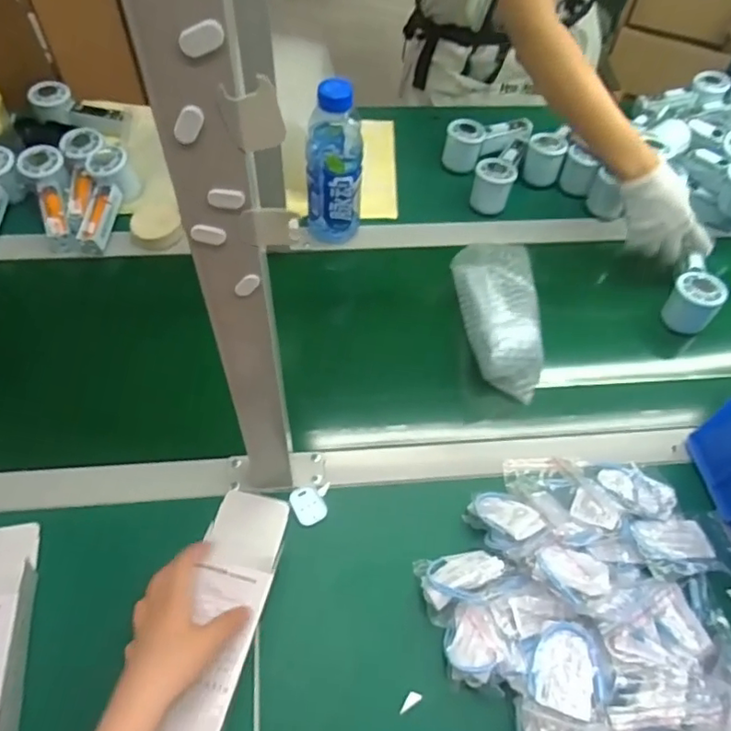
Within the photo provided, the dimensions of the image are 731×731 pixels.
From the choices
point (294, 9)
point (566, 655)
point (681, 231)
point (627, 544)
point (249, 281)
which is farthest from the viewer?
point (294, 9)

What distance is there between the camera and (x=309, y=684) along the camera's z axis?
1.681 feet

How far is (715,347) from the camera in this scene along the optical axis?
3.379 ft

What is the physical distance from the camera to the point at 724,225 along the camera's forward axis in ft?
2.721

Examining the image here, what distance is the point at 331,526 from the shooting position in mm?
587

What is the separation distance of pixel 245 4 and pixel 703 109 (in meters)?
0.800

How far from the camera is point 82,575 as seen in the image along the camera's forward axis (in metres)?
0.555

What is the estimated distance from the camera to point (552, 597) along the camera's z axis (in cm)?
51.6

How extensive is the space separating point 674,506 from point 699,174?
497 millimetres

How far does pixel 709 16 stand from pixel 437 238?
5.724 feet

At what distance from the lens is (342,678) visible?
1.694 ft

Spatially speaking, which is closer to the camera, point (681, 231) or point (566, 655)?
point (566, 655)

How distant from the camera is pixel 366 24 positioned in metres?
1.438

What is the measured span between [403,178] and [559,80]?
0.820 ft

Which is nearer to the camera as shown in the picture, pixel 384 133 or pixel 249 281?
pixel 249 281

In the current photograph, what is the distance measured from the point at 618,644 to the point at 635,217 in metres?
0.508

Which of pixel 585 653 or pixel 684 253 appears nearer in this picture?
pixel 585 653

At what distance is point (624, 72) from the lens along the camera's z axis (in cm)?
209.6

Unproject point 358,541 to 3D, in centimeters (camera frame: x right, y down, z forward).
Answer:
(-0.7, 17.6, 58.0)

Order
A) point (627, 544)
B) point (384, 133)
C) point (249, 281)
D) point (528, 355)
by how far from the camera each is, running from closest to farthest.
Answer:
point (249, 281)
point (627, 544)
point (528, 355)
point (384, 133)

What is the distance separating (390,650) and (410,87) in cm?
93.9

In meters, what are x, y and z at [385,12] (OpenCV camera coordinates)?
(0.048, -0.858, 1.411)

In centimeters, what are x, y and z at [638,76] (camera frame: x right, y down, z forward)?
(97.2, -102.8, 206.9)
